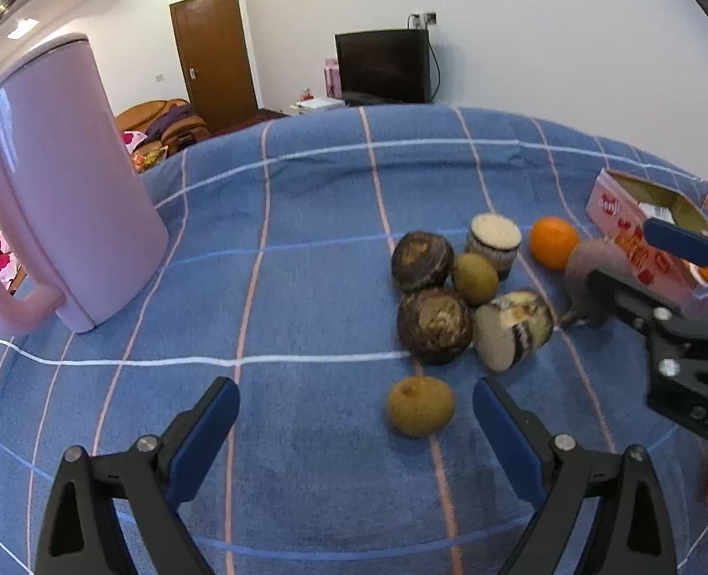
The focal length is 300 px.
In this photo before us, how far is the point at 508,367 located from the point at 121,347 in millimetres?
229

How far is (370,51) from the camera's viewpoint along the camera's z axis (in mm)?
1314

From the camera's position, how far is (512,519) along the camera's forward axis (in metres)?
0.081

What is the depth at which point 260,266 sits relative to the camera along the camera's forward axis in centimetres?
19.4

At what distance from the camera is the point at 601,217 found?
0.199 meters

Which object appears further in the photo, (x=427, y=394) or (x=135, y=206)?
(x=135, y=206)

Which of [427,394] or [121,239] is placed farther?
[121,239]

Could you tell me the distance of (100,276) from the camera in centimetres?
16.2

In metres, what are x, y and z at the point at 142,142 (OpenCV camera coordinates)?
(-2.152, -1.498, 2.233)

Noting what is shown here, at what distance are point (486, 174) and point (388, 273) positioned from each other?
13.7cm

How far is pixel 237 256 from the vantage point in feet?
0.671

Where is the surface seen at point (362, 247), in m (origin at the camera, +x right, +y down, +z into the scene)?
(0.006, -0.027, 0.200)

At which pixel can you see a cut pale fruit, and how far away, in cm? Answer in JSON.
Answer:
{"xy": [513, 329], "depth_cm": 11.5}

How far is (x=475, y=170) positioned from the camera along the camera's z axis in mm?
229

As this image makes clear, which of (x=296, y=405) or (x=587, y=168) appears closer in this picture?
(x=296, y=405)

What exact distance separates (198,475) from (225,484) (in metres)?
0.044

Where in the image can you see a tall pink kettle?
(64, 196)

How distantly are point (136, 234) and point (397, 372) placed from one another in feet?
0.704

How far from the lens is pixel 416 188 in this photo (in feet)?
0.753

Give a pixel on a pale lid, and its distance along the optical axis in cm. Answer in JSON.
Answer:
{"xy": [494, 243], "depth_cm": 15.6}

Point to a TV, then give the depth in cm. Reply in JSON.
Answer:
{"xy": [383, 66], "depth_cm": 131.8}

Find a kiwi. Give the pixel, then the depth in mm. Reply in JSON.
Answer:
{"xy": [421, 406], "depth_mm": 105}
